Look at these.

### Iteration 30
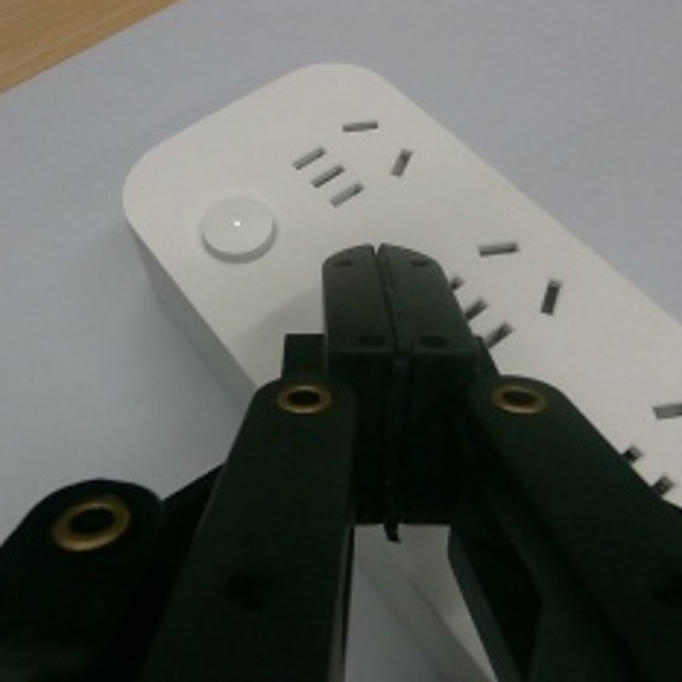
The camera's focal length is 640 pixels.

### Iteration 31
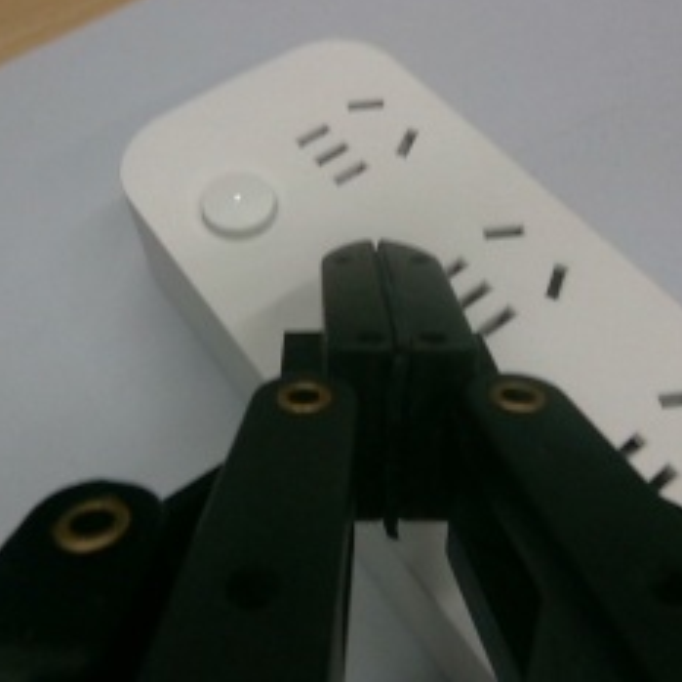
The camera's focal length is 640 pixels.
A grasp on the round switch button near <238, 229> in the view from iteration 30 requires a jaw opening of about 14 mm.
